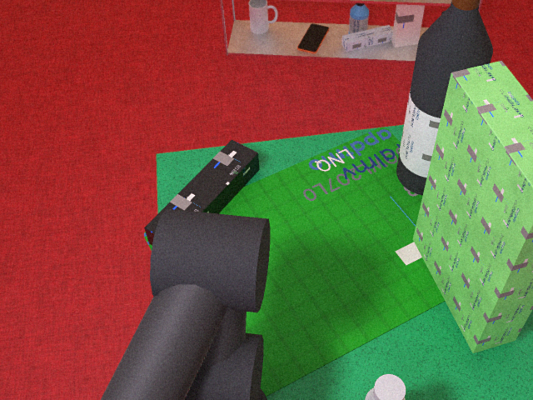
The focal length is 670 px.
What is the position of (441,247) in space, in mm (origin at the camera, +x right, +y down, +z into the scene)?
(215, 59, 818)

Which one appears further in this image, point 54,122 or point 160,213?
point 54,122

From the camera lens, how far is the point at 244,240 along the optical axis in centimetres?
56.8

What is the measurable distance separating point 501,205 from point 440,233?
172mm

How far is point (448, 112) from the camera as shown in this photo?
0.707 metres

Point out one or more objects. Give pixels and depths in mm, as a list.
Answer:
- bottle (430, 82): 805 mm

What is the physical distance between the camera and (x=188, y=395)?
1.980ft

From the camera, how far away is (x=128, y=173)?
83.04 inches

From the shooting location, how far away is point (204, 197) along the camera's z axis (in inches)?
36.26

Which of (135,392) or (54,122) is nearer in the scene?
(135,392)

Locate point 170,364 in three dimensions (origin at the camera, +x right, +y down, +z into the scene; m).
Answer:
(-0.081, 0.138, 0.560)

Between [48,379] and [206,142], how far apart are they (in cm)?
88.2

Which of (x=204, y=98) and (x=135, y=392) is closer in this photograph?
(x=135, y=392)

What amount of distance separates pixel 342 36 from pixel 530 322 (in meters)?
1.746

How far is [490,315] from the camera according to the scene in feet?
2.398

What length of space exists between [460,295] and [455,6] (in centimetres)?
33.5

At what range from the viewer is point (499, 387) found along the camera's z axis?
781 mm

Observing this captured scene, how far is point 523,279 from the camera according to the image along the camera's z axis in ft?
2.242
